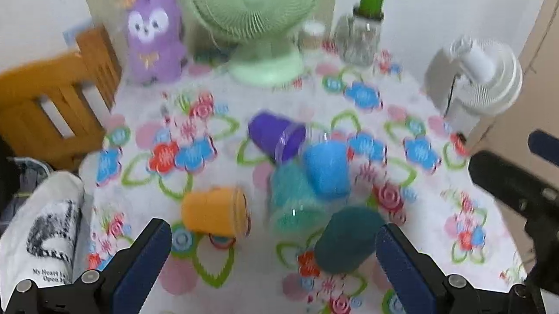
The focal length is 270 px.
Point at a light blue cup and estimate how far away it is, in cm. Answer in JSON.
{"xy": [287, 180], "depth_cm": 34.9}
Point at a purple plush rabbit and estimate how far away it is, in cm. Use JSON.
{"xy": [154, 19], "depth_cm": 46.5}
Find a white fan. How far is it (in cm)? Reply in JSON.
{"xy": [489, 86], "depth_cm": 63.4}
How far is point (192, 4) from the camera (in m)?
0.379
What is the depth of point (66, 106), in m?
0.584
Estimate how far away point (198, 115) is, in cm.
49.7
